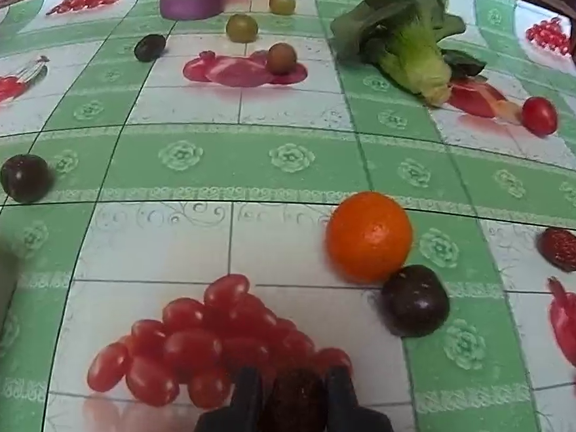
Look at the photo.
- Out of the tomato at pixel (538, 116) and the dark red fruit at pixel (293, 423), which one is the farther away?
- The tomato.
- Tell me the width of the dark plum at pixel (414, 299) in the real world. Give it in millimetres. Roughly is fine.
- 27 mm.
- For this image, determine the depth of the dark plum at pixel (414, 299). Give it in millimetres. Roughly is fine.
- 140 mm.
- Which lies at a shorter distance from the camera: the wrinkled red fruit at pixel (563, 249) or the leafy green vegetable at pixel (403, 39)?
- The wrinkled red fruit.
